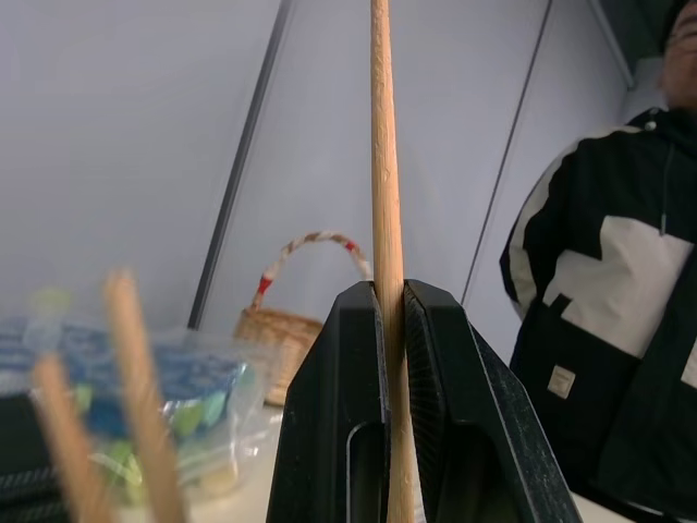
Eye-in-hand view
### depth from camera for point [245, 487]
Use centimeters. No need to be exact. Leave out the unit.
40

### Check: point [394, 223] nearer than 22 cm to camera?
Yes

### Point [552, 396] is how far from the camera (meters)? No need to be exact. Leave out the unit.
0.80

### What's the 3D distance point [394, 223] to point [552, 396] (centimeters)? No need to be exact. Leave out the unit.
83

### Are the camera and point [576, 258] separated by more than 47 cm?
Yes

